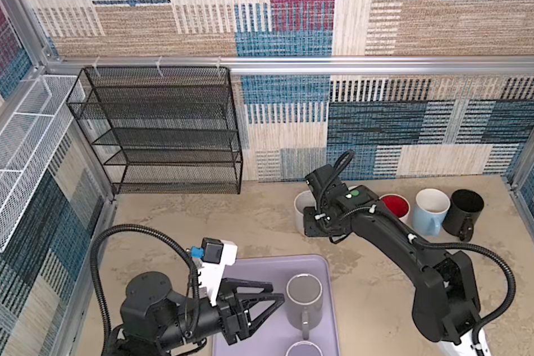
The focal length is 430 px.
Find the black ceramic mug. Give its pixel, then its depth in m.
(465, 205), 1.045 m
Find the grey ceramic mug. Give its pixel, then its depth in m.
(304, 290), 0.881 m
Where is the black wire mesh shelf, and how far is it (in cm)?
(153, 129), 112.1 cm
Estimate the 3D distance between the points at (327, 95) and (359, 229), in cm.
44.4
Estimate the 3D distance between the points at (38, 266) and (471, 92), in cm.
109.4
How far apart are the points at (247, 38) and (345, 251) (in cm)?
55.3
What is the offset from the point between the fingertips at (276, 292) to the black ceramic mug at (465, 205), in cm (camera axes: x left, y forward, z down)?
-44.6, 37.1, -15.6
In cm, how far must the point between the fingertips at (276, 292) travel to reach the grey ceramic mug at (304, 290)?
21.4
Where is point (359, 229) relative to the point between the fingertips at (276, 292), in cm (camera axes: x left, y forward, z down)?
-14.4, 8.9, -10.0
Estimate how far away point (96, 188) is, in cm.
121.5
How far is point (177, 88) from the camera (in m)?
1.034
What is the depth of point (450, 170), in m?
1.256
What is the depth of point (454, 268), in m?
0.680
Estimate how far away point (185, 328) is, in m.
0.598
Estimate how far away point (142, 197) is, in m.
1.221
